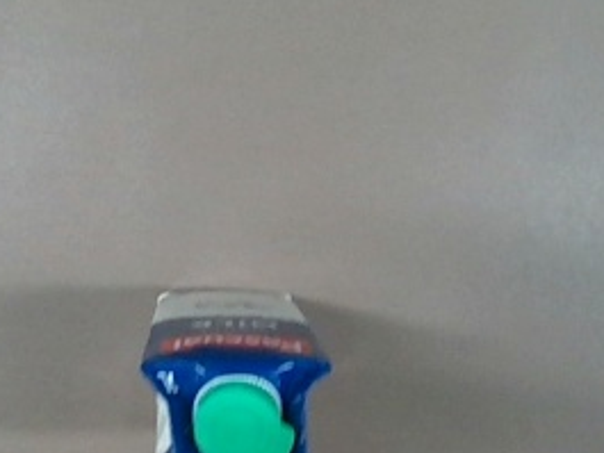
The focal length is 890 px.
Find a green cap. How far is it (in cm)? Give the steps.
Pixel: (242, 435)
Endpoints: (194, 426), (292, 426)
Apparent size = 292 - 194 = 98 px
Actual size: about 3.5 cm
Depth = focal length * actual size / apparent size = 890 * 3.5 / 98 = 31.8 cm
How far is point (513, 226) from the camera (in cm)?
49.9
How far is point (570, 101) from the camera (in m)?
0.49
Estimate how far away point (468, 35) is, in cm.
48.7
